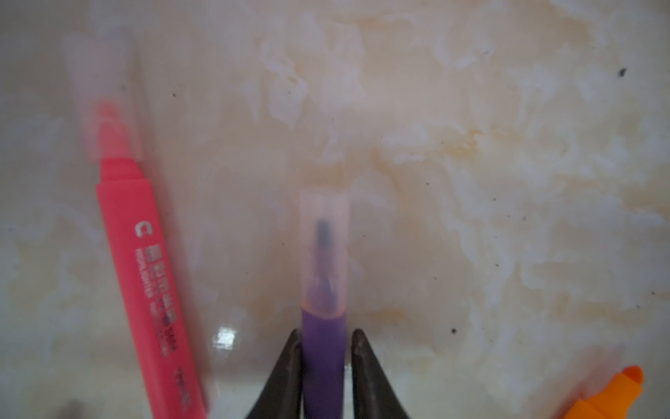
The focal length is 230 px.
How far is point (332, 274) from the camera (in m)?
0.095
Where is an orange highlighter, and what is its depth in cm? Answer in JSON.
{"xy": [98, 60], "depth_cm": 8.4}
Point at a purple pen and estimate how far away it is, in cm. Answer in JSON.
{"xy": [317, 254], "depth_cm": 9.4}
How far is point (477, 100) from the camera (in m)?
0.095
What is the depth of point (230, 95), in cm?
8.8
